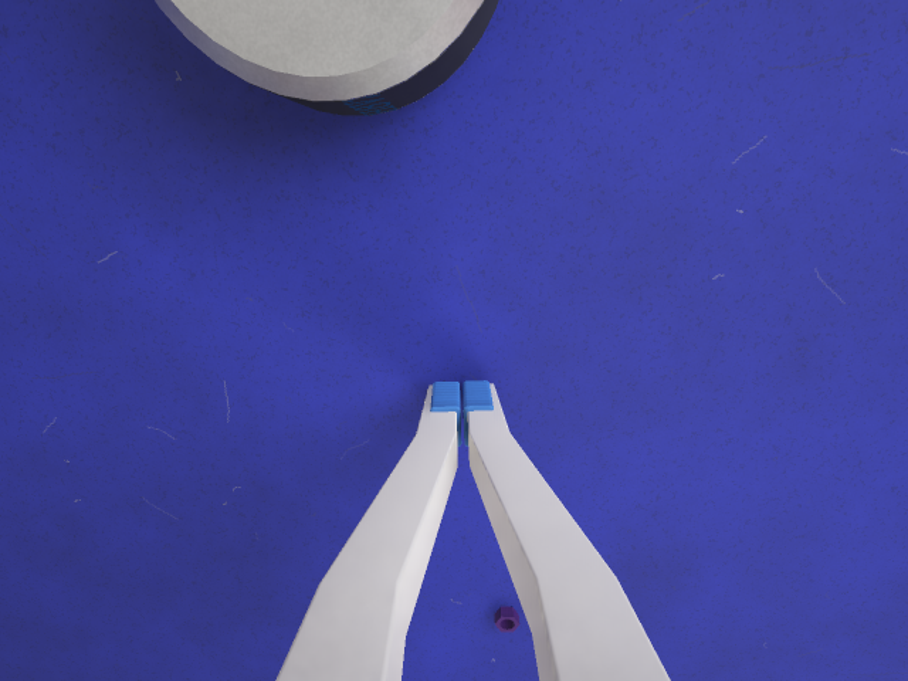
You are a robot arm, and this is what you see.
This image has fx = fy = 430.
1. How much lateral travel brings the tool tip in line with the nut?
0.8 inches to the right
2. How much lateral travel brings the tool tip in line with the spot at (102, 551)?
6.3 inches to the left
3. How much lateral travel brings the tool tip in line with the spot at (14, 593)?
8.4 inches to the left
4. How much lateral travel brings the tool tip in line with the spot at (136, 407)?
4.9 inches to the left
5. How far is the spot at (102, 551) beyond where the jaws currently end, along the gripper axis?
approx. 0.5 inches
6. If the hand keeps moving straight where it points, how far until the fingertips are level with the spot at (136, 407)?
approx. 0.4 inches
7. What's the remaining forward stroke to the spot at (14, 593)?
approx. 0.5 inches
